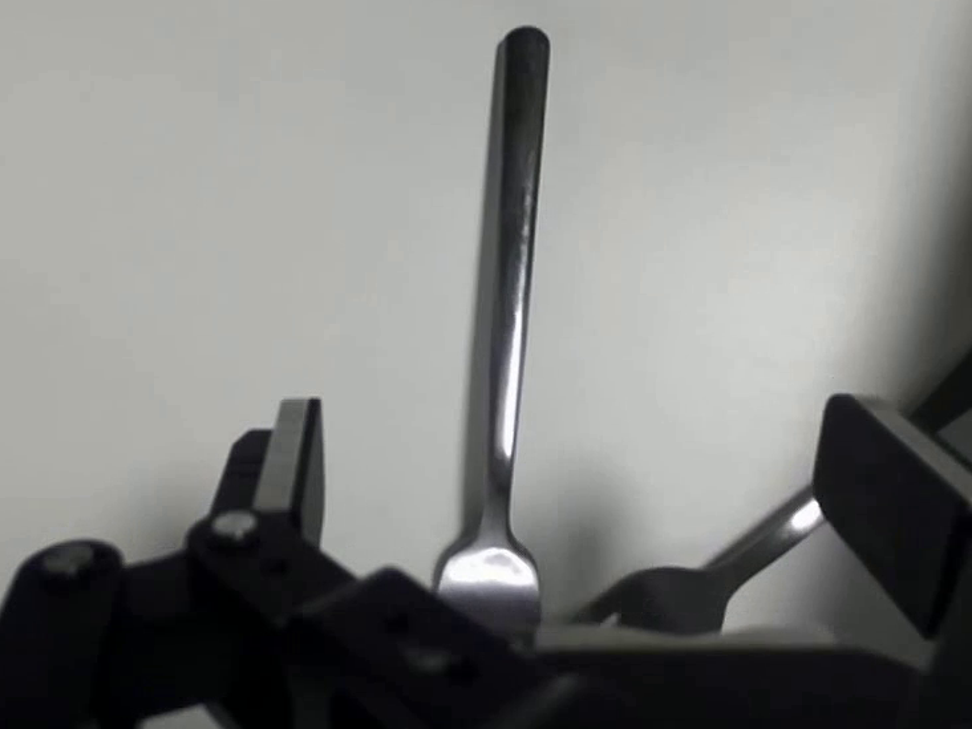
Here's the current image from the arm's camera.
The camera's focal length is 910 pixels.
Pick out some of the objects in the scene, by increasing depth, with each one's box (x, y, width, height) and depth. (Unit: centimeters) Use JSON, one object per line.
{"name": "silver metal fork", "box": [436, 27, 112, 605], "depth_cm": 21.7}
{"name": "metal utensil handle", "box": [481, 27, 69, 505], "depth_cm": 23.9}

